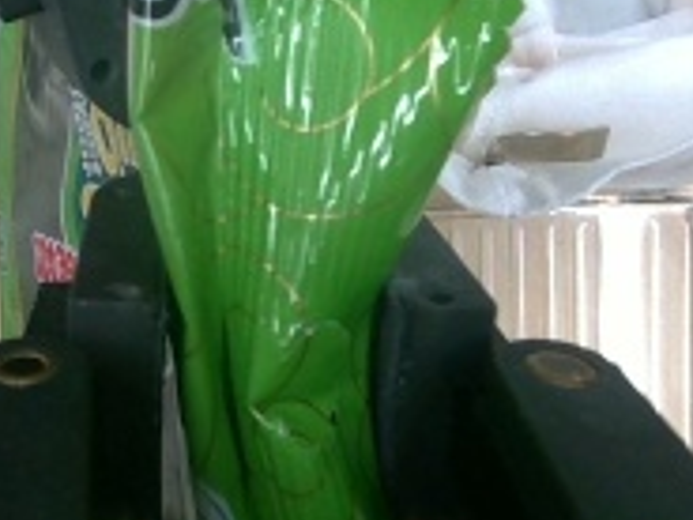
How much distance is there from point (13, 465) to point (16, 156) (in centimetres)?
7.6

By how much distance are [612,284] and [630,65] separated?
0.10 m

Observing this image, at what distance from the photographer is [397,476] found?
8.5 cm

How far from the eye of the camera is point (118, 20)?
0.237ft

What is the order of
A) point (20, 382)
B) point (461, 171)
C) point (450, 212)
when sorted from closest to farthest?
point (20, 382)
point (461, 171)
point (450, 212)

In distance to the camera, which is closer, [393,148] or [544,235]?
[393,148]

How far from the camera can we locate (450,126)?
0.07 metres

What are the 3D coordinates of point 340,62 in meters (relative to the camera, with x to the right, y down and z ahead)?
(-0.001, -0.017, 0.069)

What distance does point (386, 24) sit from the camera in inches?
2.69

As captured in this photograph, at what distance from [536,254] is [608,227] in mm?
25

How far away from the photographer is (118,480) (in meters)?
0.08

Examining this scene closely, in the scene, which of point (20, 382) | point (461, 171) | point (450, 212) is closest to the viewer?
point (20, 382)

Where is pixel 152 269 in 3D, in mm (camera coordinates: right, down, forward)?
(-19, 1, 79)

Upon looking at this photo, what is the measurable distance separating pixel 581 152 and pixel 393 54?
159 millimetres

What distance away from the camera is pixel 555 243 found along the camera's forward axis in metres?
0.30

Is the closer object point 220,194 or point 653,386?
point 220,194

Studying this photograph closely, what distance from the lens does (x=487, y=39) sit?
0.232 ft

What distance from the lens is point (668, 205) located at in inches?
11.79

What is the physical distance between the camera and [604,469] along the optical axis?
6.7 cm

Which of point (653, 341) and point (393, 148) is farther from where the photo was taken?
point (653, 341)

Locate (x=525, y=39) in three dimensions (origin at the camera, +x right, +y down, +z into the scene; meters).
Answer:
(0.054, -0.069, 0.267)

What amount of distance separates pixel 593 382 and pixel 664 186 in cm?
14.5
